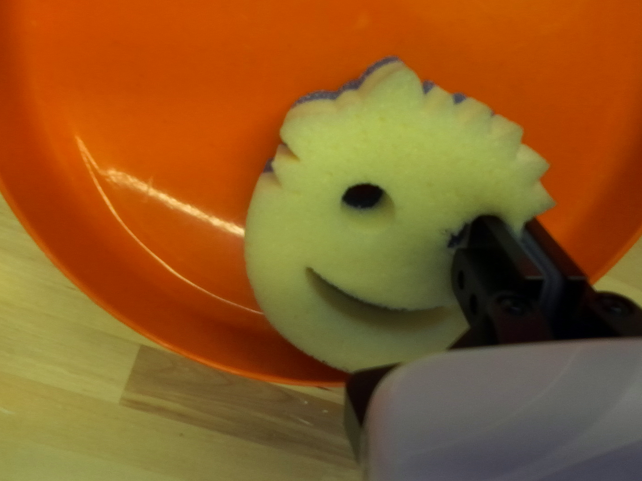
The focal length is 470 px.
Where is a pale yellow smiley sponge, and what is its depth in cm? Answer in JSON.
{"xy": [399, 162], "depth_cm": 14.0}
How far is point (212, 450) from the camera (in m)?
0.234
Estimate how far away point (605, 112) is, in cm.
18.3
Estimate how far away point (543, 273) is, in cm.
11.7
